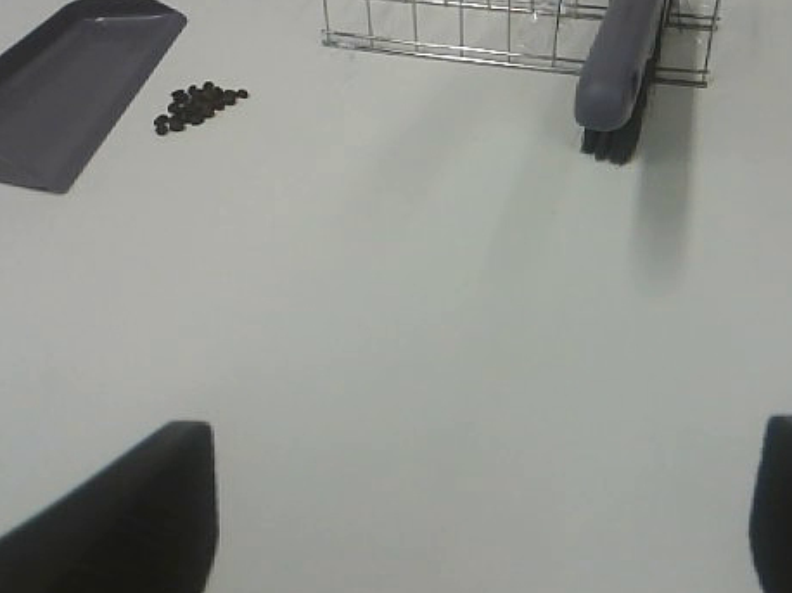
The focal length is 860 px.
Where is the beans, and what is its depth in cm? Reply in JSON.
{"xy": [199, 108], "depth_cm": 61.3}
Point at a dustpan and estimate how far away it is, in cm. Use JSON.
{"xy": [37, 104], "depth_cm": 61.8}
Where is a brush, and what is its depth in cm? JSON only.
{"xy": [626, 26], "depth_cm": 48.2}
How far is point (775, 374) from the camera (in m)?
0.45
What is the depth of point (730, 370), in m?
0.45
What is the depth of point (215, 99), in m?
0.62
